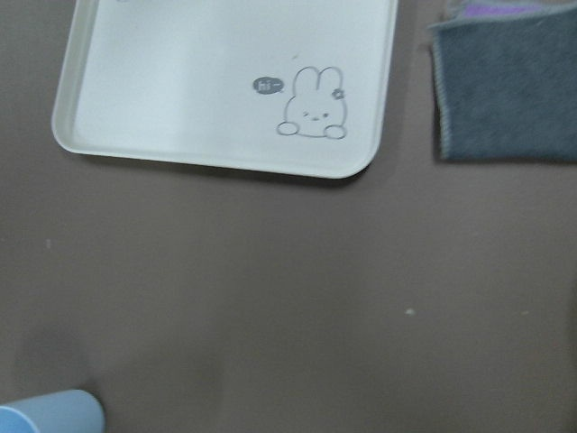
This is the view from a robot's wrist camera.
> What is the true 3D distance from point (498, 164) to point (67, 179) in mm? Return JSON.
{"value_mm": 384}
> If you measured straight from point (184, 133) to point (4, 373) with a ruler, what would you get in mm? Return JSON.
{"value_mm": 278}
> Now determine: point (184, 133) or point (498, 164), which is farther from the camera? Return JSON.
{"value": "point (184, 133)"}
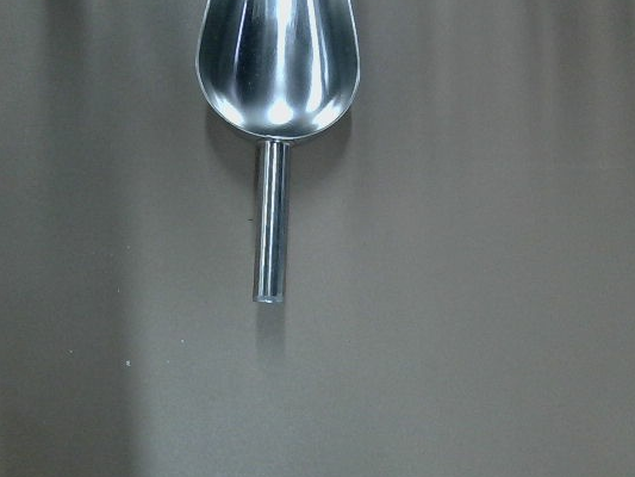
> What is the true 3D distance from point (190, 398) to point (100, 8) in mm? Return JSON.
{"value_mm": 257}
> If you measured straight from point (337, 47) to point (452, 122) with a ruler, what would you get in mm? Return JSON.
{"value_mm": 98}
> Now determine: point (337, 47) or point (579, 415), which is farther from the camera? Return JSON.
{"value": "point (579, 415)"}
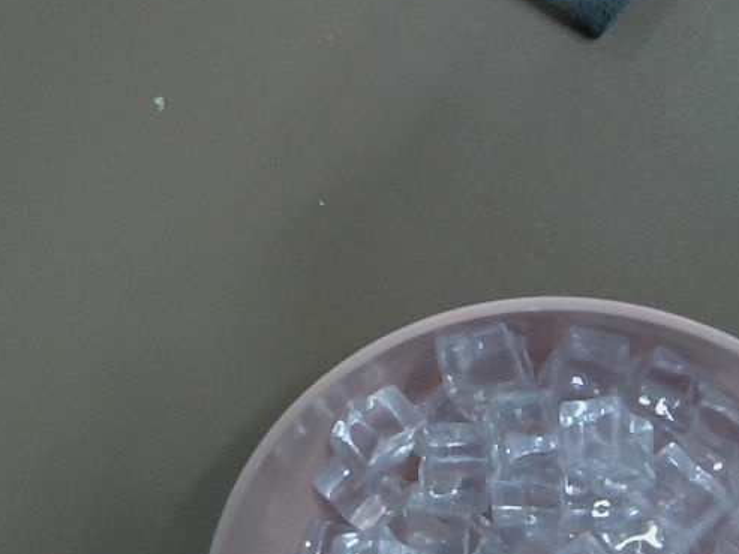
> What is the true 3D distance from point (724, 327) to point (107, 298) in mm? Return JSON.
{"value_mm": 257}
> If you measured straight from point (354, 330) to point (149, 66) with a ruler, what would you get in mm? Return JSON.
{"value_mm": 145}
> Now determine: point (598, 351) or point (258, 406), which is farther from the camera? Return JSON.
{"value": "point (258, 406)"}
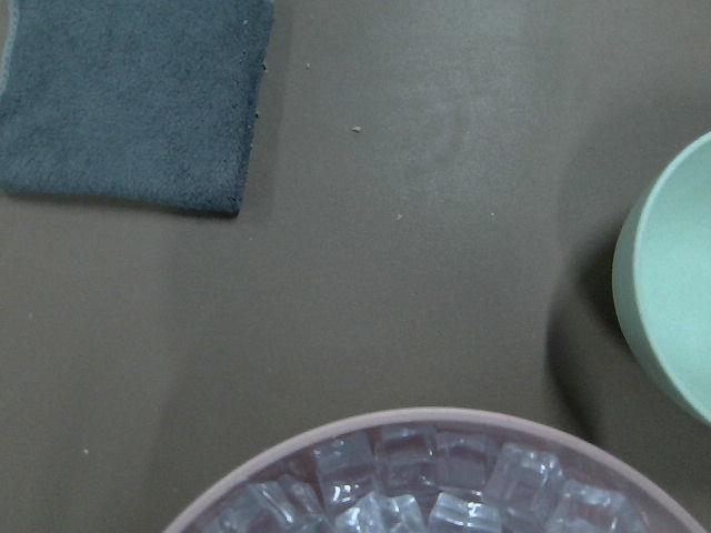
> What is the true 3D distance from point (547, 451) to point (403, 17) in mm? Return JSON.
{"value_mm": 222}
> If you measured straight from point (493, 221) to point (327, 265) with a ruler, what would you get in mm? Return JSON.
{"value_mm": 86}
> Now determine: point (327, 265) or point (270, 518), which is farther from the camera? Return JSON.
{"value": "point (327, 265)"}
